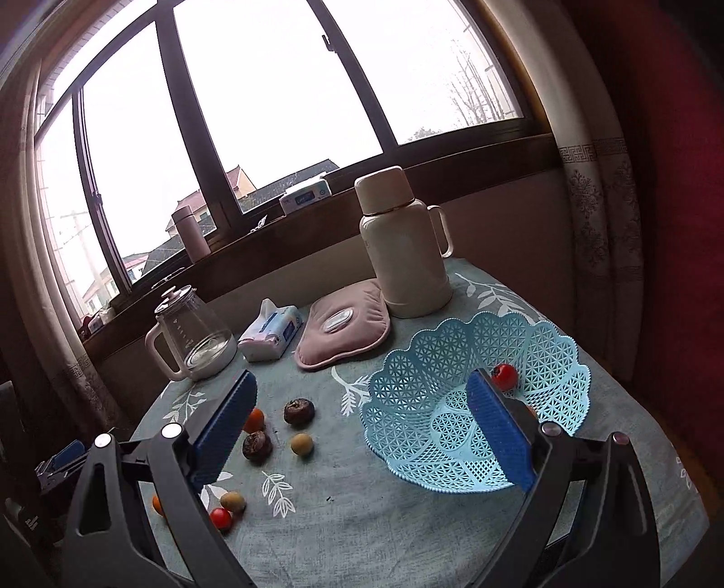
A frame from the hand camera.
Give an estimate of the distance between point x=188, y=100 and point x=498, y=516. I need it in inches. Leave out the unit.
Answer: 45.9
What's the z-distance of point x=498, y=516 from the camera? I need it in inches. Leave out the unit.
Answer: 5.7
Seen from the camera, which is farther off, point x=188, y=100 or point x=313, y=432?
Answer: point x=188, y=100
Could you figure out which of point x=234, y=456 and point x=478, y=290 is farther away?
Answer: point x=478, y=290
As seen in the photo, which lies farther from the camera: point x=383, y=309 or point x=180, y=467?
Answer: point x=383, y=309
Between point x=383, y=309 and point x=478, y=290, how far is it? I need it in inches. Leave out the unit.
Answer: 6.8
